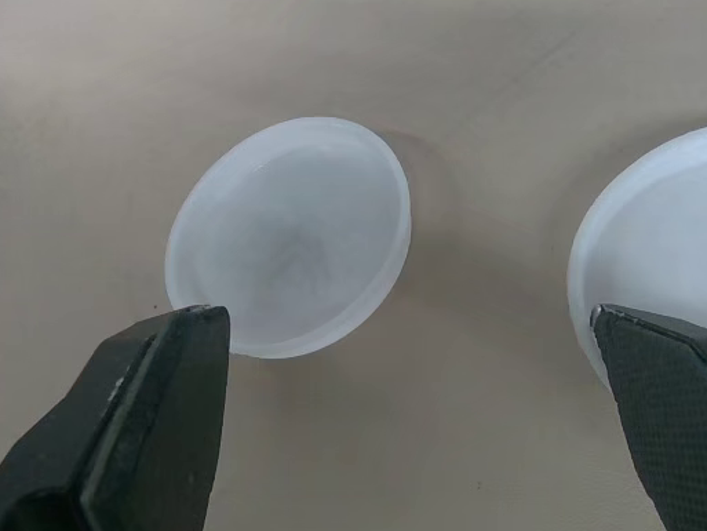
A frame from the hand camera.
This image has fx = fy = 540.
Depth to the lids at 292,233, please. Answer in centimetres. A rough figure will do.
about 13 cm
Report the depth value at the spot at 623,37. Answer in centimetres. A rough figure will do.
about 13 cm
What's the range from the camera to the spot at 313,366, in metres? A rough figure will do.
about 0.12 m
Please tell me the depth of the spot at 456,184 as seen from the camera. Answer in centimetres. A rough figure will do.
about 12 cm
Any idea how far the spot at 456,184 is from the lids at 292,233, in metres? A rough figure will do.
about 0.04 m
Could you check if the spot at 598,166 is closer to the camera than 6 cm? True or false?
false
